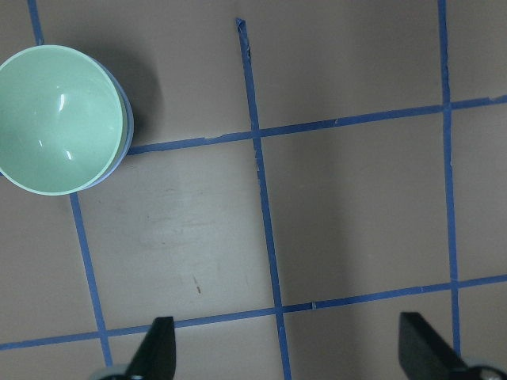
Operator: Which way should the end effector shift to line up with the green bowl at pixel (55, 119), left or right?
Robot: left
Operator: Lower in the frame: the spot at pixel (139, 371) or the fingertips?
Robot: the spot at pixel (139, 371)
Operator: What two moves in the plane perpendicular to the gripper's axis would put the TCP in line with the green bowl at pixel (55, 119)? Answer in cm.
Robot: left 25.3 cm; up 11.1 cm
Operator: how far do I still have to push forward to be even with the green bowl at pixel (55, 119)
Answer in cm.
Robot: about 28.9 cm
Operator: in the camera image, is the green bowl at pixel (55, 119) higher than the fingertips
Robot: yes
